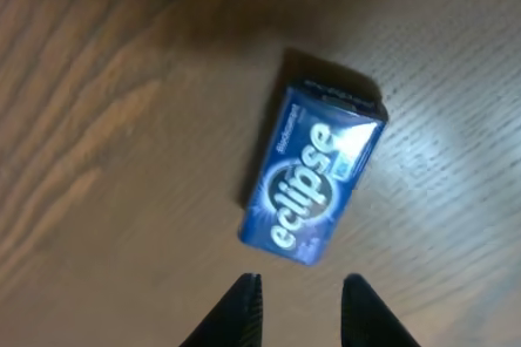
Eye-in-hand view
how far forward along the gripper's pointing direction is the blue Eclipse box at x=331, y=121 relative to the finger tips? 0.059 meters forward.
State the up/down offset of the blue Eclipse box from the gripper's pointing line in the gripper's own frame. Around 0.023 meters up, I think.
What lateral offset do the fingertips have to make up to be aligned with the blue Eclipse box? 0.013 meters to the right, approximately.
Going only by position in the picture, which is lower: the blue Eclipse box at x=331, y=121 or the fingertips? The fingertips are lower in the picture.
